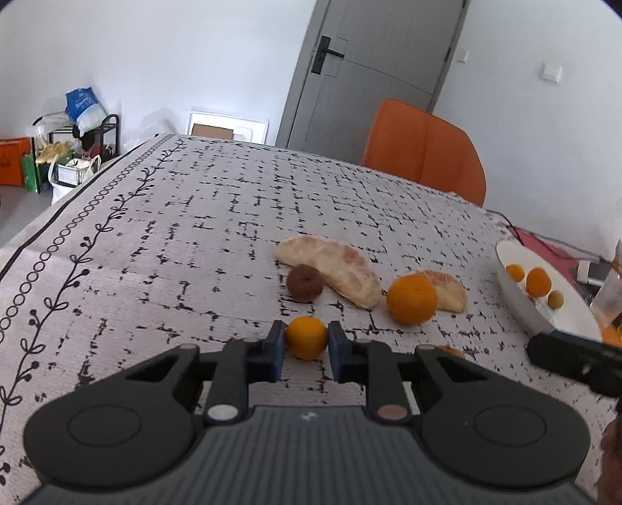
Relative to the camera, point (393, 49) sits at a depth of 51.0 inches.
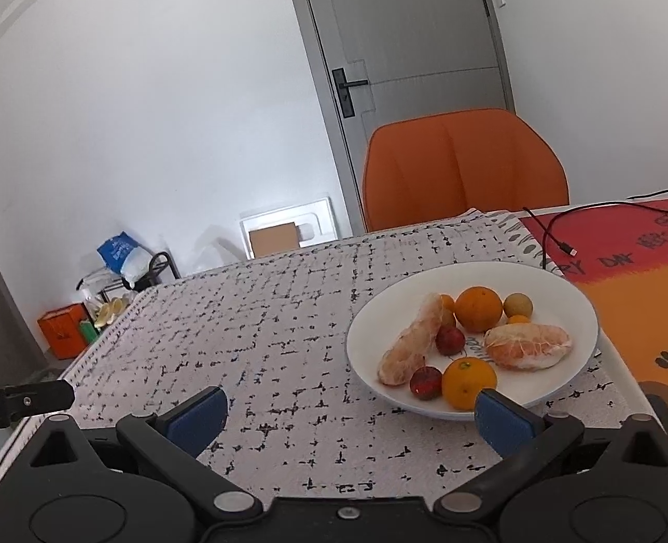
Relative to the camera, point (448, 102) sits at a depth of 62.7 inches.
